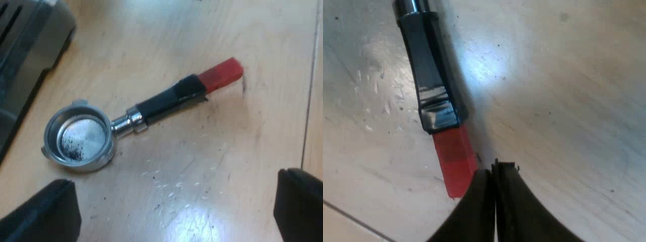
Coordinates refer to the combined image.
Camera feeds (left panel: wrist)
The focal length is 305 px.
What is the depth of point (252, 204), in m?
0.286
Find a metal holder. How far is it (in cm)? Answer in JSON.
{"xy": [81, 138], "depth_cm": 29.3}
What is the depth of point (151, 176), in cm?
29.6
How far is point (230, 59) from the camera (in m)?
0.322
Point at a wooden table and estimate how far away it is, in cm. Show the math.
Pixel: (201, 166)
Endpoints: (24, 121), (304, 121)
Span in the image = 304 - 24 = 280 px
Real span ≈ 29.2 cm
Distance = focal length * real span / span in the image = 305 * 29.2 / 280 = 31.8 cm
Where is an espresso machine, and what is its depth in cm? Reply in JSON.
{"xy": [27, 45], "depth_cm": 29.7}
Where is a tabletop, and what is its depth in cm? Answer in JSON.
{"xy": [308, 100], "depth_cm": 33.3}
